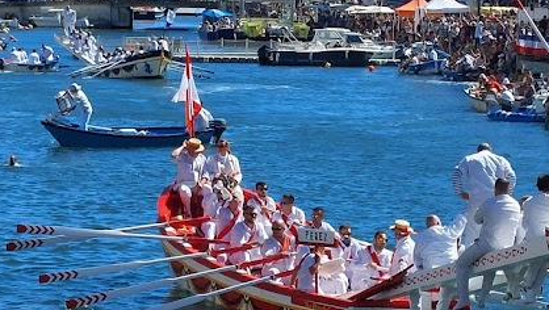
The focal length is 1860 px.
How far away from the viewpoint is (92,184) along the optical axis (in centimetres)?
4537

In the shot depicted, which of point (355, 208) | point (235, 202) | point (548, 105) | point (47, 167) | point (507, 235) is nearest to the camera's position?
point (507, 235)

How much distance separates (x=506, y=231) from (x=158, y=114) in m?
46.3

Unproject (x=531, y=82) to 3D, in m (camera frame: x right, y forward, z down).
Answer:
(9.39, 67.74, -2.66)

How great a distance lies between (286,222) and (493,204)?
568cm

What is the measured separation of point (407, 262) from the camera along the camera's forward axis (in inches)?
981

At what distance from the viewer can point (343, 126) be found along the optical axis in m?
63.8

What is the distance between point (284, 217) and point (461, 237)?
4.12 m

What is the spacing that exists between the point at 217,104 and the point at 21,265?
41840mm

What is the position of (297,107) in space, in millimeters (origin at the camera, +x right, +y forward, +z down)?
(912, 73812, -1902)

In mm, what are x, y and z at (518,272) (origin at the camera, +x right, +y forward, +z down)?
(3065, 23395, 1479)

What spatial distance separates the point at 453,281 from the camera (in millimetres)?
23865

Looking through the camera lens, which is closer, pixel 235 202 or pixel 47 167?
pixel 235 202

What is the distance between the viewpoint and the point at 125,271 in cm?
3241

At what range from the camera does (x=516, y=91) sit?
67650mm

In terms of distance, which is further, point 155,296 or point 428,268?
point 155,296

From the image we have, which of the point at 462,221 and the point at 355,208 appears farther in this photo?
the point at 355,208

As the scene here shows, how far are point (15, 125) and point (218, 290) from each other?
34.7m

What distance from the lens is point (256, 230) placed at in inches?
1100

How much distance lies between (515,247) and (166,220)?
31.3ft

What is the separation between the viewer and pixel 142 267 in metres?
32.3

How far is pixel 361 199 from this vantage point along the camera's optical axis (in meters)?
42.8

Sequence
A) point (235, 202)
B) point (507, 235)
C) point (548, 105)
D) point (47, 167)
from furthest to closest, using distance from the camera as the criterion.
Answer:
point (548, 105), point (47, 167), point (235, 202), point (507, 235)
